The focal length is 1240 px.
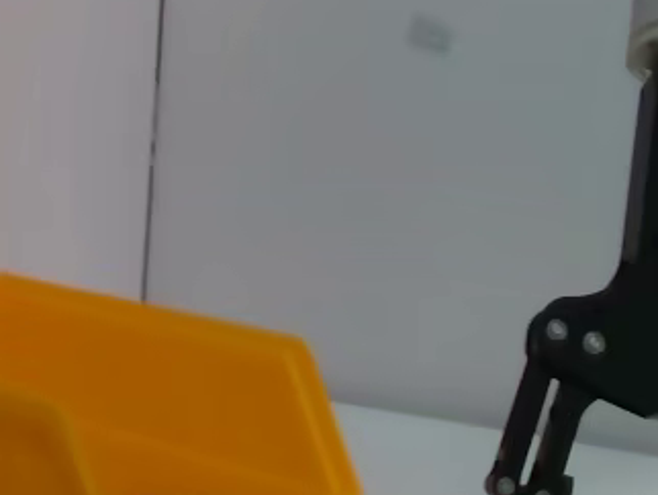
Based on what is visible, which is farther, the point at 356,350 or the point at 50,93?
the point at 356,350

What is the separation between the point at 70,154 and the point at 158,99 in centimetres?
11.5

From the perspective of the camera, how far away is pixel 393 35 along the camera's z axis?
2.794ft

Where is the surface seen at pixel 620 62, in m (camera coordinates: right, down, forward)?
(0.191, -0.122, 0.808)

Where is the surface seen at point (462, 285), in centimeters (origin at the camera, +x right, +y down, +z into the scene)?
(9.2, 2.6, 85.5)

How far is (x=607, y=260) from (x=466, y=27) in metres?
0.18

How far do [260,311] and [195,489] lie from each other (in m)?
0.36

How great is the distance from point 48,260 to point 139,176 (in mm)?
122

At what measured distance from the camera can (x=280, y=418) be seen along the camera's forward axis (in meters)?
0.53

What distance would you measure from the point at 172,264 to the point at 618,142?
332 millimetres

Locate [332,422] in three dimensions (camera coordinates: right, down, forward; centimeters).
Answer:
(0.1, 7.4, 52.6)

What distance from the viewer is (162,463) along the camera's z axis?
56.2cm

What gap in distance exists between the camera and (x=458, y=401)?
2.837 ft

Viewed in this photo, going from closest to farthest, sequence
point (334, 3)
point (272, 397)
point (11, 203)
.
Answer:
point (272, 397) < point (11, 203) < point (334, 3)

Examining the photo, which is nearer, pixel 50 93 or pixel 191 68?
pixel 50 93

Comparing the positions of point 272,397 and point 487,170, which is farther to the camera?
point 487,170

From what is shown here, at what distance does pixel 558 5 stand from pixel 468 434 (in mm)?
289

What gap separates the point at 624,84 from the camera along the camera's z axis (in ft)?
2.65

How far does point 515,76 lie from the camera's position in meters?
0.83

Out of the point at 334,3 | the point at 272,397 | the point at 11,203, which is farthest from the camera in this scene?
the point at 334,3

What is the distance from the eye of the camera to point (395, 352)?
87.6cm

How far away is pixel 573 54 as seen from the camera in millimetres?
816

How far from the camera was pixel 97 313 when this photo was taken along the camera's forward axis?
579 mm
